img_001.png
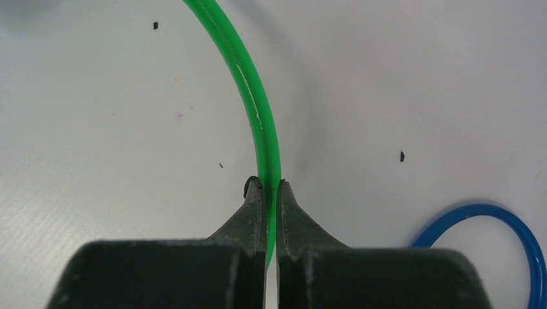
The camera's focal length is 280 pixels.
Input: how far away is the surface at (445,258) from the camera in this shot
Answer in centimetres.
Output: 3.3
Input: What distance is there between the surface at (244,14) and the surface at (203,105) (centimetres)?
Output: 8.1
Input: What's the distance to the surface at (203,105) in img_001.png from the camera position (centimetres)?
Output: 21.0
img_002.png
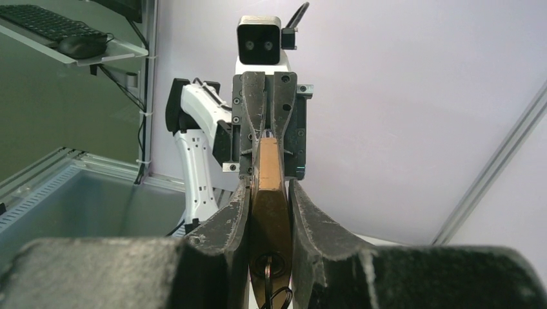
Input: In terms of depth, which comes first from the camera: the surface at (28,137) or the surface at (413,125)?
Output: surface at (413,125)
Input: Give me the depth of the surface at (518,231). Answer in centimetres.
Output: 71.2
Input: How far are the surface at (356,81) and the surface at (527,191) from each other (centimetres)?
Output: 53.0
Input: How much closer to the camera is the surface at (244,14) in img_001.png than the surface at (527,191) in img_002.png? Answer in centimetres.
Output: 49.4
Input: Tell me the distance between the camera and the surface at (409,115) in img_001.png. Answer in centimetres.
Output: 25.9
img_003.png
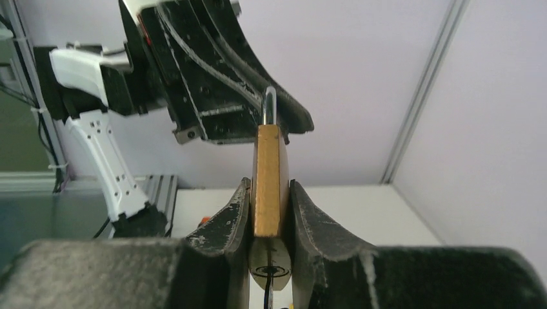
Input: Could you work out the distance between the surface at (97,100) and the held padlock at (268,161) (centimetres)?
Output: 48.1
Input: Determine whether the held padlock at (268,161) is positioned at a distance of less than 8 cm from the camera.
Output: no
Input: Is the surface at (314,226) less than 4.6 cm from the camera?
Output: no
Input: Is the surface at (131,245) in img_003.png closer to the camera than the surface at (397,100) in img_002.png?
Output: yes
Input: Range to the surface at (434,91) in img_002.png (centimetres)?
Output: 73.7
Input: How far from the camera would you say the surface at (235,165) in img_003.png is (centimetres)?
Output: 87.5
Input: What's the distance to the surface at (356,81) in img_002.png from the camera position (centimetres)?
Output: 73.6
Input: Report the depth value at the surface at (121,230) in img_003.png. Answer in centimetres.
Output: 47.8
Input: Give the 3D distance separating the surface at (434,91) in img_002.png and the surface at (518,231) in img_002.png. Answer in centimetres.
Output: 42.5
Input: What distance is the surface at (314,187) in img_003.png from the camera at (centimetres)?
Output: 89.2
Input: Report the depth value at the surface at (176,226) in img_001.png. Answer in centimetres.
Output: 20.2
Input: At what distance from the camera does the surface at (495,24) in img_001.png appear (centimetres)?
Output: 29.3
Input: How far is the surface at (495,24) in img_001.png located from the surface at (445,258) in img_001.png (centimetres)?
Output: 36.9
